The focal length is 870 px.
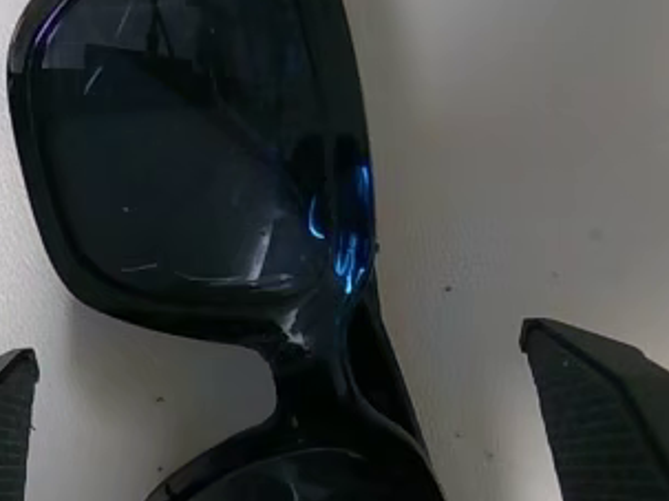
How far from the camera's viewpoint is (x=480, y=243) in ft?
0.502

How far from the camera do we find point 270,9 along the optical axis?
128mm

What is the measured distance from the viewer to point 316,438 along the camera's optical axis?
0.132 metres

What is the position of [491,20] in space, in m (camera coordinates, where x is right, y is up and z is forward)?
(0.025, 0.038, 0.151)

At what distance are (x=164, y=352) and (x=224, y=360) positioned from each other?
1.1 cm

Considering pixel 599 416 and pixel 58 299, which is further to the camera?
pixel 58 299

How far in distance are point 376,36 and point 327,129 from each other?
2.8 cm

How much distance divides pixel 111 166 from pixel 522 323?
0.075 metres

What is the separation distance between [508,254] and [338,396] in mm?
41

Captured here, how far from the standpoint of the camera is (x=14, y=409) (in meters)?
0.110

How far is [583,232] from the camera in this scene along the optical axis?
0.155 meters

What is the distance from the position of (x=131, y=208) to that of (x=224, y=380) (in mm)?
37

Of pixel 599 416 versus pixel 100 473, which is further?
pixel 100 473

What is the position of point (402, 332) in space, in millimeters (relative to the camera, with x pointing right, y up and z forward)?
(12, -14, 153)

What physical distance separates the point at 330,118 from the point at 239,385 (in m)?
0.050

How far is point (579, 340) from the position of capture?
0.119m

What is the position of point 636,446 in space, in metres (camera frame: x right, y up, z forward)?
(0.033, -0.022, 0.098)

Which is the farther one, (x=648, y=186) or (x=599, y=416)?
(x=648, y=186)

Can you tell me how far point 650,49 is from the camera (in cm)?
15.4

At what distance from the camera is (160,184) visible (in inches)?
5.14

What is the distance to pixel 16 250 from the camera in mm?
145
